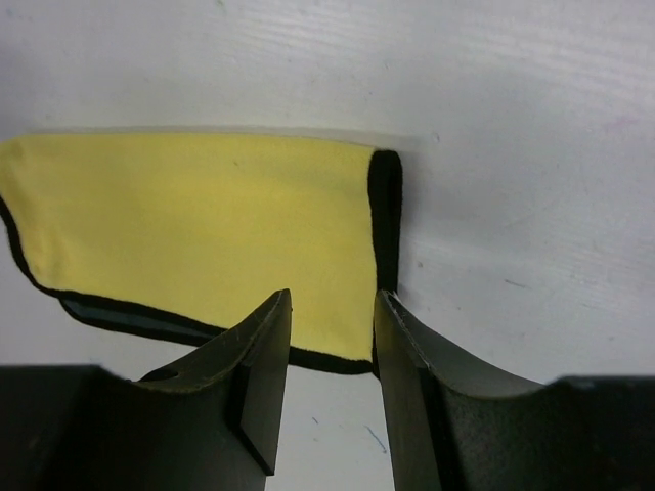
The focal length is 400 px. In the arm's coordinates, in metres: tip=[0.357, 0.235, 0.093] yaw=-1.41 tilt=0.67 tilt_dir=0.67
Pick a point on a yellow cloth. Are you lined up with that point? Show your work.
Yellow cloth: pixel (191, 225)
Spot straight below the gripper: (383, 246)
Gap right in the picture ≈ -0.128 m
Gap up in the picture ≈ 0.000 m
Picture right, in the arm's axes = (cos(yaw), sin(yaw)) = (cos(-1.41), sin(-1.41)) = (0.160, -0.987)
Picture up, in the arm's axes = (-sin(yaw), cos(yaw)) = (0.987, 0.160)
Move = gap right × picture right + gap up × picture up = -0.128 × (0.160, -0.987) + 0.000 × (0.987, 0.160) = (-0.020, 0.126) m
New position = tip + move = (0.357, 0.235) + (-0.020, 0.126) = (0.337, 0.361) m
Distance to move = √((-0.020)² + 0.126²) = 0.128 m
Lined up (within 0.02 m)? 0.128 ≥ 0.02, so no
